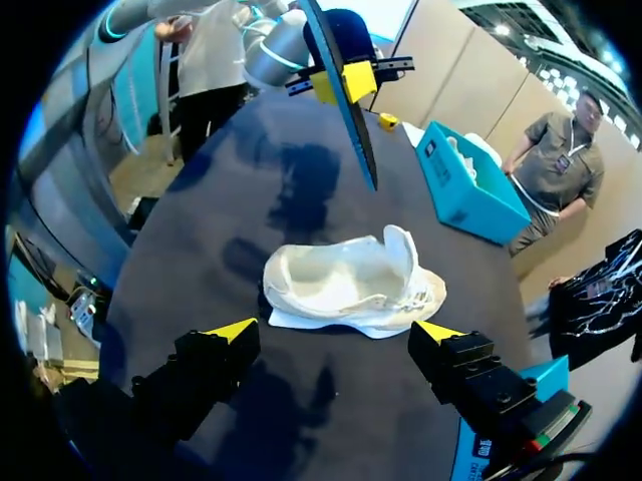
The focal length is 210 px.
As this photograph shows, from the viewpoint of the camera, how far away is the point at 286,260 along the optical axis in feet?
0.681

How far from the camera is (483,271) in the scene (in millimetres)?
445

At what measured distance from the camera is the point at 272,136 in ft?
1.662

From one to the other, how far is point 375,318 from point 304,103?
0.796 metres

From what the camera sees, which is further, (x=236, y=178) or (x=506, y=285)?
(x=506, y=285)

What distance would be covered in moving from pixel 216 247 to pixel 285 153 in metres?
0.293

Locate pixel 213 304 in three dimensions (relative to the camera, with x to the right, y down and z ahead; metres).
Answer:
(-0.177, 0.084, 0.262)

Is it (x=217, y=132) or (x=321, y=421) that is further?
(x=217, y=132)

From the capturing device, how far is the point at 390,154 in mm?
605

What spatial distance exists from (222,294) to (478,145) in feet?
6.770

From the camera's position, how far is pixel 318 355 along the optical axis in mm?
267

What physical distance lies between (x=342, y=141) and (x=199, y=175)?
16.02 inches

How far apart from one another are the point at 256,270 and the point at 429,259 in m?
0.337

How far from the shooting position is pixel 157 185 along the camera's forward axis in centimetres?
117.0

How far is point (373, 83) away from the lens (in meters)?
0.122

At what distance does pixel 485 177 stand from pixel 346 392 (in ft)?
2.722

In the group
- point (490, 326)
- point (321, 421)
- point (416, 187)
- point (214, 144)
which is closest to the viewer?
point (321, 421)

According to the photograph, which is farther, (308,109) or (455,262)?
(308,109)

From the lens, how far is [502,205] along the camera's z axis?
40.3 cm

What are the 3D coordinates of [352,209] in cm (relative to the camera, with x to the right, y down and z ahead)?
(3.6, -7.5, 42.8)

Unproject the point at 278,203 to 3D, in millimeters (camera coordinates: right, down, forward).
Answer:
(-108, -81, 388)

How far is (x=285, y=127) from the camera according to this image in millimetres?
548

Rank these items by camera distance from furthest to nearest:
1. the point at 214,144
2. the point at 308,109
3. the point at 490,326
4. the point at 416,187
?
the point at 308,109 > the point at 416,187 > the point at 214,144 > the point at 490,326
